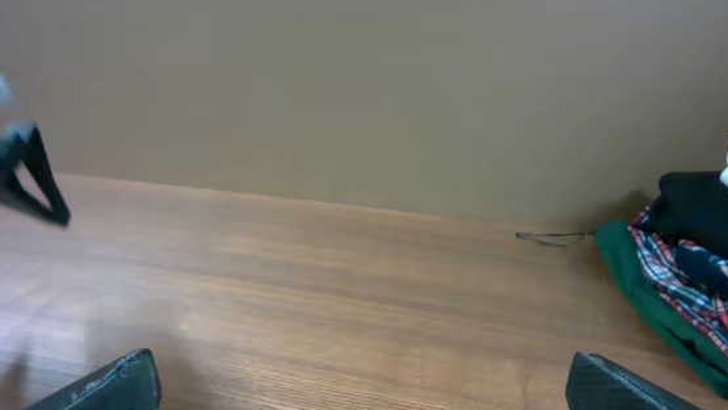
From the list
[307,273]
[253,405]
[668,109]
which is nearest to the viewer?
[253,405]

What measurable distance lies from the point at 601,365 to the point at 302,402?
0.273 m

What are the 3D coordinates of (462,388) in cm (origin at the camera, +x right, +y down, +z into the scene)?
(7.7, 14.4, 32.8)

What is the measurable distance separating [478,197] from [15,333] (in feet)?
1.765

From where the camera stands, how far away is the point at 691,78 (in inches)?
19.23

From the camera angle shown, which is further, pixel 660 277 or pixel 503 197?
pixel 503 197

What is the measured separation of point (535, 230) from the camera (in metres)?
0.587

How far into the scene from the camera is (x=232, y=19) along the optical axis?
572mm

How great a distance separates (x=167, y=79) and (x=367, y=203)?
34.5 centimetres

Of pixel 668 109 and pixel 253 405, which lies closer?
pixel 253 405

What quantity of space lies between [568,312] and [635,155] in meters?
0.253

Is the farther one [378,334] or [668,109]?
[668,109]

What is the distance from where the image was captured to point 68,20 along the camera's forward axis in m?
0.622

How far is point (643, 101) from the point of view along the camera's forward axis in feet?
1.672

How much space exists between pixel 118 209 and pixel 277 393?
1.412ft

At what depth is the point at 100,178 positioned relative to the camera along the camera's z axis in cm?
72.6

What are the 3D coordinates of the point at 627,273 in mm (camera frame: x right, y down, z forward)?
(288, 75, 453)

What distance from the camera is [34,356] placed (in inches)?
13.74

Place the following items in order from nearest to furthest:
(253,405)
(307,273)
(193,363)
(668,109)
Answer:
(253,405)
(193,363)
(307,273)
(668,109)

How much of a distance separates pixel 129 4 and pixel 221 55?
14.2 cm

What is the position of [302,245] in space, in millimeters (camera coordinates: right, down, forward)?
(-76, 50, 533)

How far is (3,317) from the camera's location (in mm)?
393

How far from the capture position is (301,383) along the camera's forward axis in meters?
0.329
